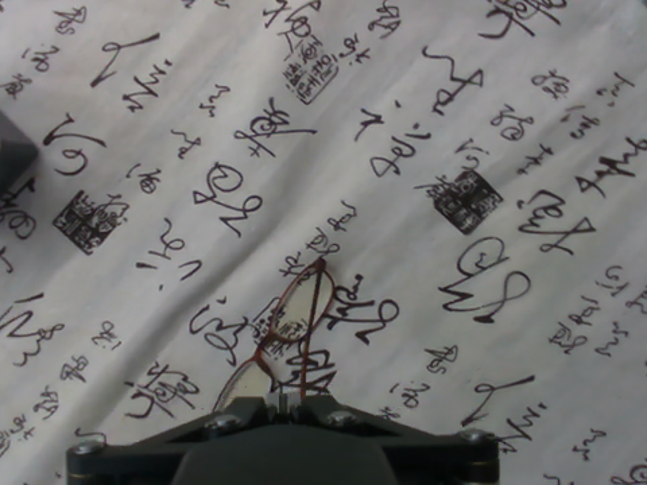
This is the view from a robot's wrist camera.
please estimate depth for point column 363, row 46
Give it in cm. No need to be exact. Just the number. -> 36
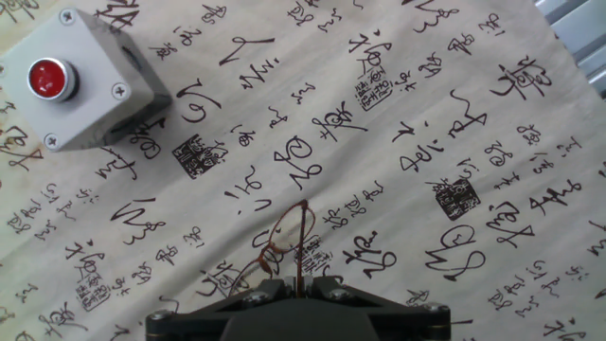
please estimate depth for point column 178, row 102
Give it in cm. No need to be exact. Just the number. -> 37
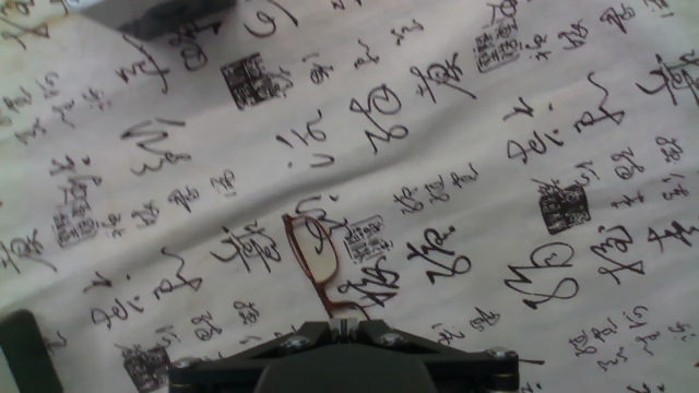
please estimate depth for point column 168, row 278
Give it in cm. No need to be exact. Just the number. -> 35
